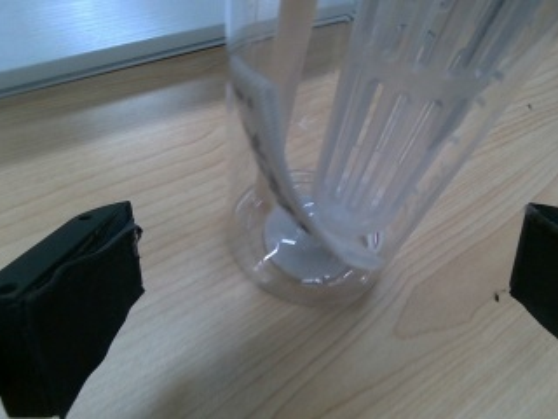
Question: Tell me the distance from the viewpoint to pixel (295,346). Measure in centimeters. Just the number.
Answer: 14.1

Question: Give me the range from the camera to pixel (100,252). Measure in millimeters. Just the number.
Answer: 74

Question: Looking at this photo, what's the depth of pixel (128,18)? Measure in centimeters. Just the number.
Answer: 23.2

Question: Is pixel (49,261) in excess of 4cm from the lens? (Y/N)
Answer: Y

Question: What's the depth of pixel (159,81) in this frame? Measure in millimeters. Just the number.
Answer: 218

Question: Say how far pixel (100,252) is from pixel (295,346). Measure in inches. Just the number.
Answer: 3.5

